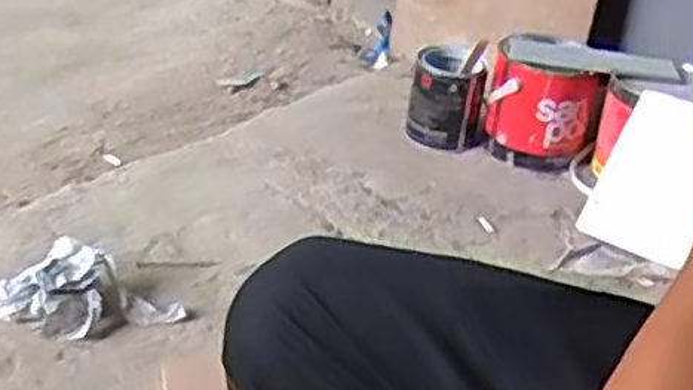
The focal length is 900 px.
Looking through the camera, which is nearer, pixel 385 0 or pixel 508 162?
pixel 508 162

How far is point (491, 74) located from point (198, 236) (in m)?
0.527

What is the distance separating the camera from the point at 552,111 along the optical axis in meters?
1.304

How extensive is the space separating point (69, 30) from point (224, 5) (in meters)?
0.371

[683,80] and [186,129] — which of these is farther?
[186,129]

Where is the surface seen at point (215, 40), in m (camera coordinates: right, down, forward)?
(-0.259, -0.307, 1.783)

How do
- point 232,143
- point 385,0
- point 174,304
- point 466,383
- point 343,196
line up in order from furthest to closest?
point 385,0 → point 232,143 → point 343,196 → point 174,304 → point 466,383

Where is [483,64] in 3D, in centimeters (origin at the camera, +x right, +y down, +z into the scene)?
(20.3, -19.5, 133.3)

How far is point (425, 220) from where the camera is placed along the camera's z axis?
119.4cm

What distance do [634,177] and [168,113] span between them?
0.749m

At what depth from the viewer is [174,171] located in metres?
1.232

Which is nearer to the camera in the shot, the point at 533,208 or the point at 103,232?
the point at 103,232

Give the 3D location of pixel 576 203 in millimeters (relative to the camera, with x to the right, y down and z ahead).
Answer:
(322, 12, 1255)

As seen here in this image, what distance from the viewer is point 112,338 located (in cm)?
91.5

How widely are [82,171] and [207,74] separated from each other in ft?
1.375

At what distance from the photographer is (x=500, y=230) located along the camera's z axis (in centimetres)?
118.6

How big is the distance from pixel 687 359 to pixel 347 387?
201mm

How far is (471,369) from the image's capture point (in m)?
0.518

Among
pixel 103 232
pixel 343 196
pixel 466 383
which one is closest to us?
pixel 466 383

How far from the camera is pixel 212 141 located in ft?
4.404

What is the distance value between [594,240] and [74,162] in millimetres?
728

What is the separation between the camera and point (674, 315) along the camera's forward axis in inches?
14.60

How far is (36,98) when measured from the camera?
148.8cm
